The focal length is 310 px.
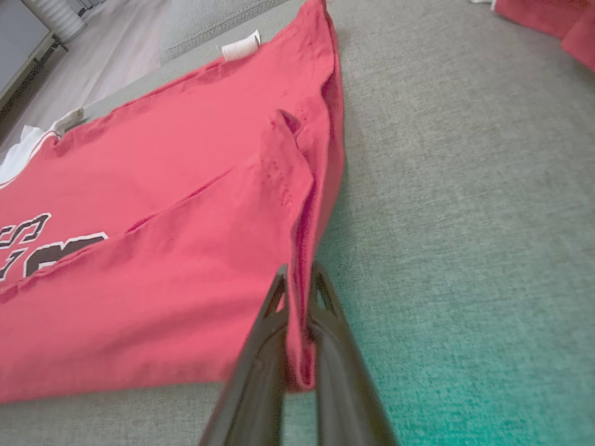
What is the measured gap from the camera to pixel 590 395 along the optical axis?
7.7cm

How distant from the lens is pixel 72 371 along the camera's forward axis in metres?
0.130

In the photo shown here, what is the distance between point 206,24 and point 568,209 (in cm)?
51.5

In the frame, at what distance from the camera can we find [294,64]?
0.630ft

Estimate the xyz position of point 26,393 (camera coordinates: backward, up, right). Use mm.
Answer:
(-137, -83, -132)

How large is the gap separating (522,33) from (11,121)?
2.770 m

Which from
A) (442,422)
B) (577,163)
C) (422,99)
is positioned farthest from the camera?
(422,99)

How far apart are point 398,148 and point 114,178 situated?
0.177 meters

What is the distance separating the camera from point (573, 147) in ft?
0.370

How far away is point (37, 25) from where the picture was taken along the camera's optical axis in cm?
221.0

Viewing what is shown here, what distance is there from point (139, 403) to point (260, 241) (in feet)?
0.287

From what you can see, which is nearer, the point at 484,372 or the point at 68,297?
the point at 484,372

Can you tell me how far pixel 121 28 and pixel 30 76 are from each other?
976 millimetres

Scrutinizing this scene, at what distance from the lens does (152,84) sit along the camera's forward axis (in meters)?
0.283

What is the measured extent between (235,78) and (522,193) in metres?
0.185

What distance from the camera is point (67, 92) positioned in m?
1.807

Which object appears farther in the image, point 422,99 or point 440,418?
point 422,99

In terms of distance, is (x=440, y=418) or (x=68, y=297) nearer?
(x=440, y=418)

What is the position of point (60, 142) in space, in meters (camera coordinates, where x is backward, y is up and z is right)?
(-0.262, 0.069, -0.203)

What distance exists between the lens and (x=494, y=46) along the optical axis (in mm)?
153

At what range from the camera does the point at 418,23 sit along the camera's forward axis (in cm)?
18.5

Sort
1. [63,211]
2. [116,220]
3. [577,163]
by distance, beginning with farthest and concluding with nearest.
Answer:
[63,211] → [116,220] → [577,163]

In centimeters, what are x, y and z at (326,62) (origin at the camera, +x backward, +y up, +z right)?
(-17.8, 9.0, 1.6)
